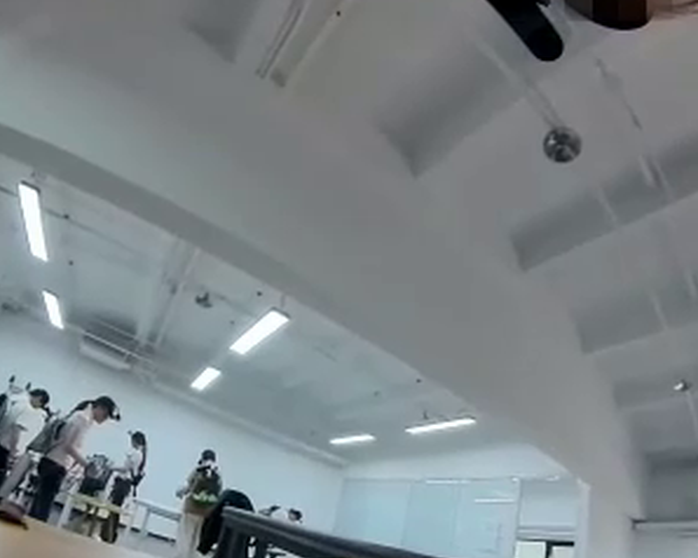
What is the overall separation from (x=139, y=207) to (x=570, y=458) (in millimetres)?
4207

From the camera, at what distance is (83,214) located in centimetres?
341.2

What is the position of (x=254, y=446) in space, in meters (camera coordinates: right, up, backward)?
(-1.557, -2.715, -5.218)

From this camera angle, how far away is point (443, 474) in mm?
4938

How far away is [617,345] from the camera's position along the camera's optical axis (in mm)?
3692

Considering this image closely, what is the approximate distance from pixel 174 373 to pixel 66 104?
15.734ft

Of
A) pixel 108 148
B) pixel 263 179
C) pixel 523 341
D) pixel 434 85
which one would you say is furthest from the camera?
pixel 523 341

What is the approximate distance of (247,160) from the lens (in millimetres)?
1958

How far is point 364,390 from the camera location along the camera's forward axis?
5693 mm

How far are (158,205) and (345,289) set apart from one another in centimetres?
105.3

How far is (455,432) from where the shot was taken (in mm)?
5377

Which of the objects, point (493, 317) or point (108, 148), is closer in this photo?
point (108, 148)

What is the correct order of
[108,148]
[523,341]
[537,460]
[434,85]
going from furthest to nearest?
1. [537,460]
2. [523,341]
3. [434,85]
4. [108,148]

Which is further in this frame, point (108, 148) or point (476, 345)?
point (476, 345)

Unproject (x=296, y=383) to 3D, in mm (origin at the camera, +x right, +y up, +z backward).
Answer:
(-902, -1776, -5891)

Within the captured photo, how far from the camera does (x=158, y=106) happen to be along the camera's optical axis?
176.6 centimetres

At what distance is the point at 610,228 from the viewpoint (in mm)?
2892

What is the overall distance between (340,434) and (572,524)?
3881mm

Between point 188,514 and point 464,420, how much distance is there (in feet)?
13.482

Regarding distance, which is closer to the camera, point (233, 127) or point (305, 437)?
point (233, 127)

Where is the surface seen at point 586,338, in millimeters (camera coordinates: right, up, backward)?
(2918, -562, -3999)

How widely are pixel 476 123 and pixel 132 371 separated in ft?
18.348

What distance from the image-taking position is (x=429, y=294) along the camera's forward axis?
96.72 inches
